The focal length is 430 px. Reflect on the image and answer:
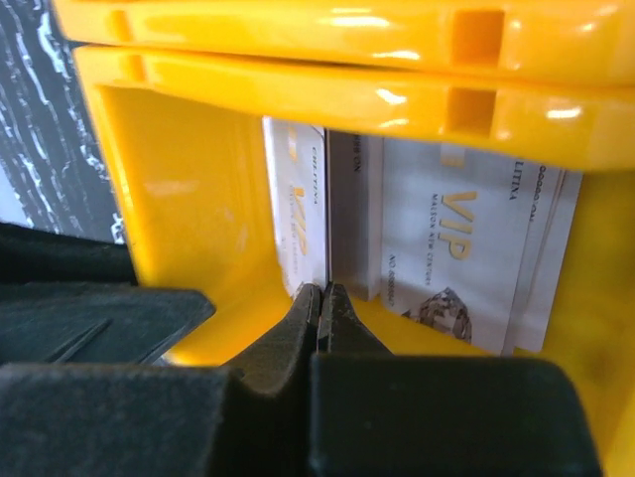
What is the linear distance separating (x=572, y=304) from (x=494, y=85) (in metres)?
0.104

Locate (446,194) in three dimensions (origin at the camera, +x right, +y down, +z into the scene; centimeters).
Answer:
(4.5, -1.5, 14.6)

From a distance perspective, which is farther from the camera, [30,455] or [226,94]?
[226,94]

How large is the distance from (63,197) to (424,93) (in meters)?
0.442

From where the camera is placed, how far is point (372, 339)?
92 mm

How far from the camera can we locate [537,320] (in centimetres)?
14.4

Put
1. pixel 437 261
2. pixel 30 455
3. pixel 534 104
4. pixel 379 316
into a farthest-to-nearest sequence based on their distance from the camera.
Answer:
1. pixel 379 316
2. pixel 437 261
3. pixel 534 104
4. pixel 30 455

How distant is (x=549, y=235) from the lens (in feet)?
0.425

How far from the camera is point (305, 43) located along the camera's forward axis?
0.078m

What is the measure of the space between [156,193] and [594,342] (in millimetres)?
157

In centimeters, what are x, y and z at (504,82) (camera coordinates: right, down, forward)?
(2.8, -2.3, 6.2)

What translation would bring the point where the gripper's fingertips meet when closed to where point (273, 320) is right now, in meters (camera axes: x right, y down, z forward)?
(-0.021, 0.016, 0.038)

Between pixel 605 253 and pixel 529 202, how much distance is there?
0.027 meters

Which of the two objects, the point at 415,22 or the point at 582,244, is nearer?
the point at 415,22

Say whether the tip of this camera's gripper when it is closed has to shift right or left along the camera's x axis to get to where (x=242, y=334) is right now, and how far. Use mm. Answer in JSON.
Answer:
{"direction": "left", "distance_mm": 33}

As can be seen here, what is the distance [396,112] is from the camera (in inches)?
2.85

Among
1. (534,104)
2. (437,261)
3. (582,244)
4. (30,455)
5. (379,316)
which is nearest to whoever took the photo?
(30,455)

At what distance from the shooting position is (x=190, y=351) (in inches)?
6.68

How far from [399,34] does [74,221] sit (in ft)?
1.451

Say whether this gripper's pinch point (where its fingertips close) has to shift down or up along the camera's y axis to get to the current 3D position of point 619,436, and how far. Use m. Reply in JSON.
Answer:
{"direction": "down", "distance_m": 0.031}

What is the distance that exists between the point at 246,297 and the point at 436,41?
0.150 m

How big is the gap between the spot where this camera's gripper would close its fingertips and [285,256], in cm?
4.5

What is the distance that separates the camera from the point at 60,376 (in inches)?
1.33

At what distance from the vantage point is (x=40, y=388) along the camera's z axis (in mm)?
33

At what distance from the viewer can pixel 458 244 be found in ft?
0.495

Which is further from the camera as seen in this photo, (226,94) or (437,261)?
(437,261)

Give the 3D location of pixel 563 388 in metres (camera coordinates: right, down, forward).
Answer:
(0.018, 0.011, 0.031)
